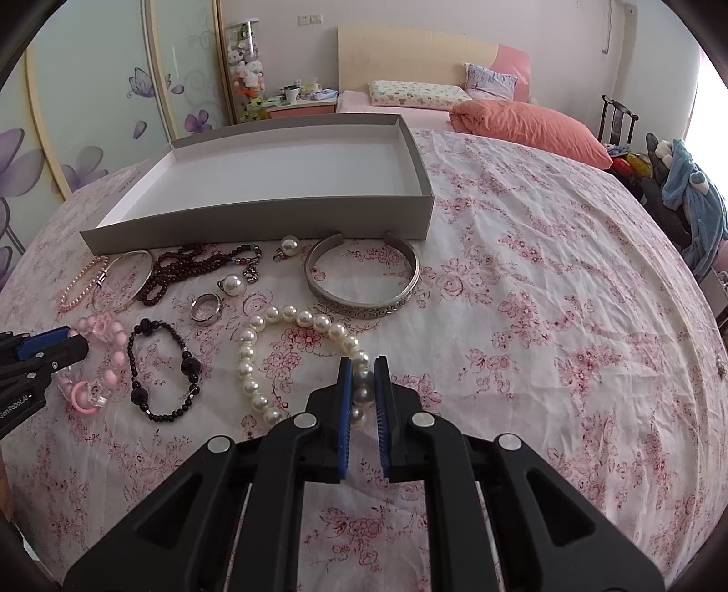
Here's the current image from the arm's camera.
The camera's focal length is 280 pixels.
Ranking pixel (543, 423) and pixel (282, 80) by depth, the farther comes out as pixel (282, 80).
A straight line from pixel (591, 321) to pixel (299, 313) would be 18.8 cm long.
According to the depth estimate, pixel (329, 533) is 8.1 cm from the camera.
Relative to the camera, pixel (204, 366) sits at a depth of 12.7 cm.
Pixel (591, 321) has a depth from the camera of 14.3 cm.
